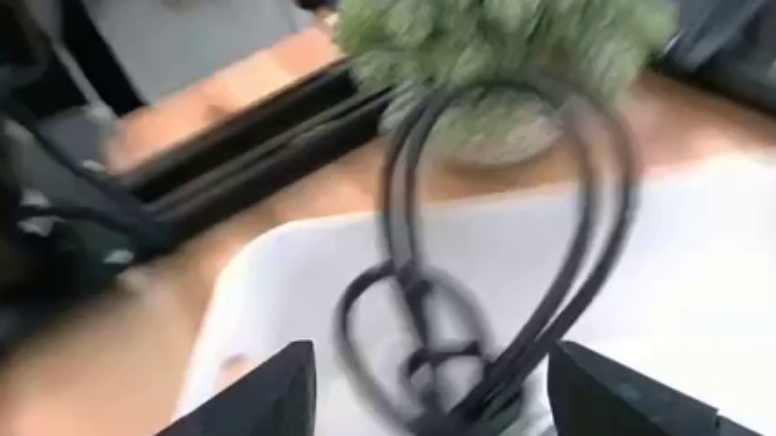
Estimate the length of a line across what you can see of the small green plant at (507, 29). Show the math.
True size ≈ 14.2 cm
Edges: (337, 29), (671, 29)
Size in pixels = 671 - 337 = 334 px
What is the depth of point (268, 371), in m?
0.089
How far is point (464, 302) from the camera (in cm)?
20.4
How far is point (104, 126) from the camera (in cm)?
43.5
